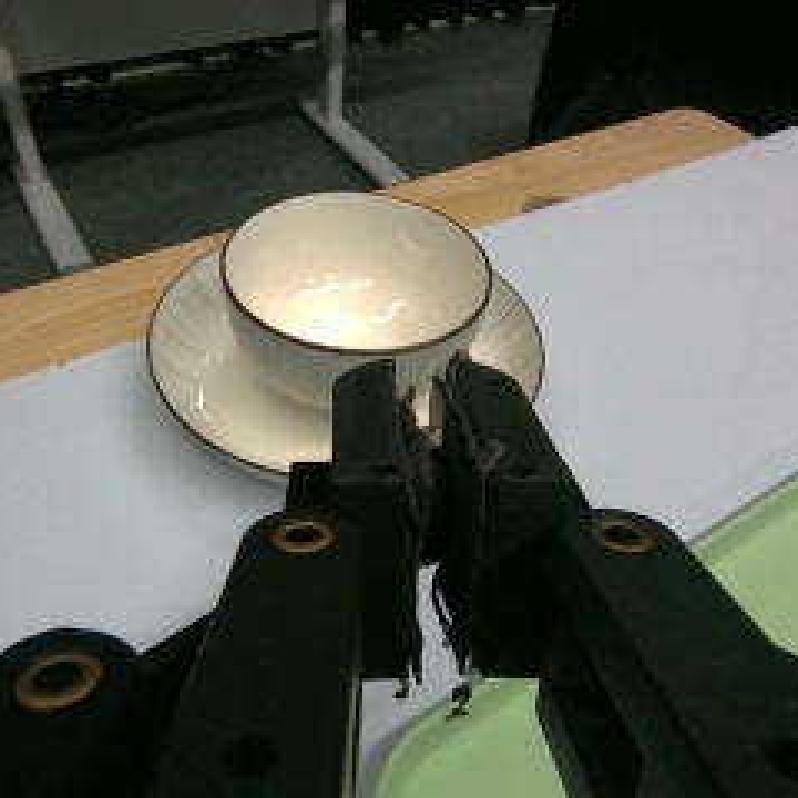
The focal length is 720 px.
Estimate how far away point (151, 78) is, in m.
1.999
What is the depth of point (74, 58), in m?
1.534
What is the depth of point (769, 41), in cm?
109.7
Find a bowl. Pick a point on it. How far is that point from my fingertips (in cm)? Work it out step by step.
Where the fingertips would meet: pixel (418, 440), depth ≈ 11.2 cm
Bowl: pixel (354, 274), depth ≈ 34.5 cm
Forward = object depth - fingertip depth = 34.5 - 11.2 = 23.3 cm
Right of the fingertips ≈ -0.8 cm
Down from the fingertips ≈ -6.6 cm
Total distance = sqrt(forward^2 + right^2 + down^2) = sqrt(23.3^2 + (-0.8)^2 + (-6.6)^2) = 24.2 cm
